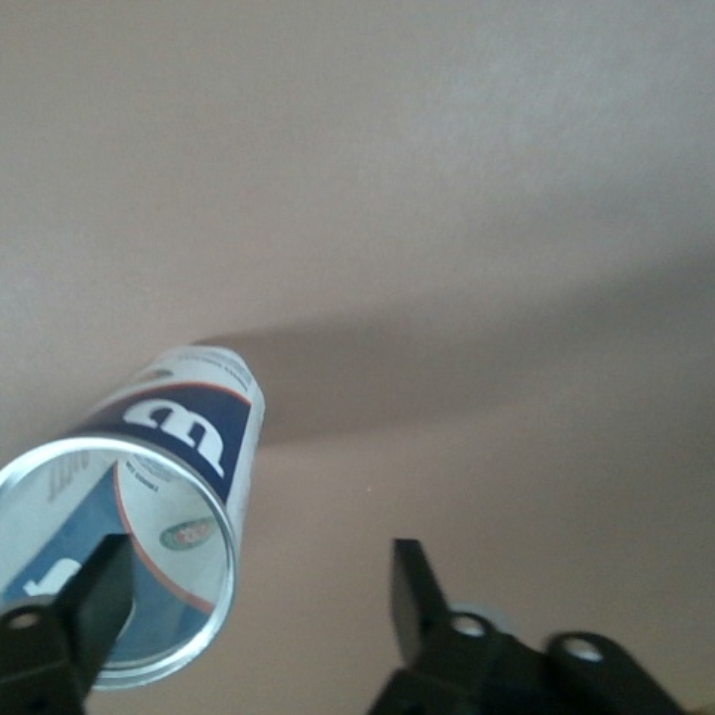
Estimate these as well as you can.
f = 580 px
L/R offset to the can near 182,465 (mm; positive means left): 21
